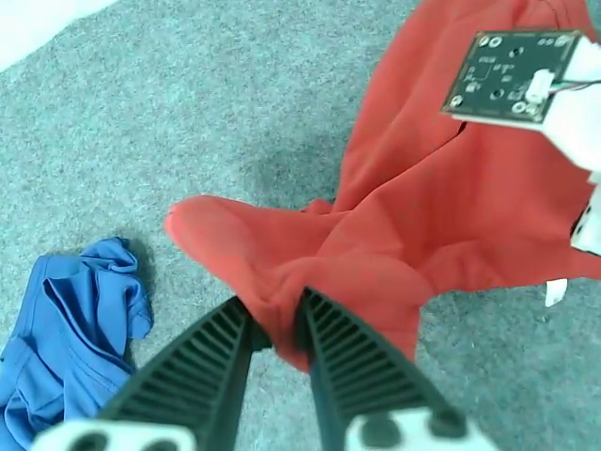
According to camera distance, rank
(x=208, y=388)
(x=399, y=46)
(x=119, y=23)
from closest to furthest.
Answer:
1. (x=208, y=388)
2. (x=399, y=46)
3. (x=119, y=23)

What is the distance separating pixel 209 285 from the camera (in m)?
0.353

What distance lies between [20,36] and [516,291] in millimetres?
456

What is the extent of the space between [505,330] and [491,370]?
2.7 centimetres

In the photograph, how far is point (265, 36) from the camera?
1.083ft

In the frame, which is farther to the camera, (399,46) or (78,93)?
(78,93)

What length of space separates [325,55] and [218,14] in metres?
0.093

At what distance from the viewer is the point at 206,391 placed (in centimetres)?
9.0

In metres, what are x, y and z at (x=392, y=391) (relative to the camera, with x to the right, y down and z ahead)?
(0.020, 0.034, 0.087)

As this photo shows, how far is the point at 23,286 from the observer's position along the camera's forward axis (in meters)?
0.388

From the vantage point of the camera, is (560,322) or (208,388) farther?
(560,322)

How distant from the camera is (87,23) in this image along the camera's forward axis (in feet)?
1.220

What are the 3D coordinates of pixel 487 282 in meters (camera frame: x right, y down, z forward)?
(0.108, 0.033, 0.239)

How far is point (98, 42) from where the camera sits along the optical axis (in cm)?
37.2

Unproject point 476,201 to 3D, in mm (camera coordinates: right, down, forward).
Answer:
(99, -11, 231)

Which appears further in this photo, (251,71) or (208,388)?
(251,71)

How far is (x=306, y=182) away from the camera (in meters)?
0.331

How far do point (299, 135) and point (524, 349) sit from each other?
213 millimetres

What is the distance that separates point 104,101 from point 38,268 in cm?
15.5

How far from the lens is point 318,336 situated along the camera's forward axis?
0.107 metres

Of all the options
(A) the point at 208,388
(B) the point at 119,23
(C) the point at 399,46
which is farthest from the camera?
(B) the point at 119,23

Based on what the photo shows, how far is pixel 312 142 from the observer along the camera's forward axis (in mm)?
330

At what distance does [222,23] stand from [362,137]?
16.6 cm
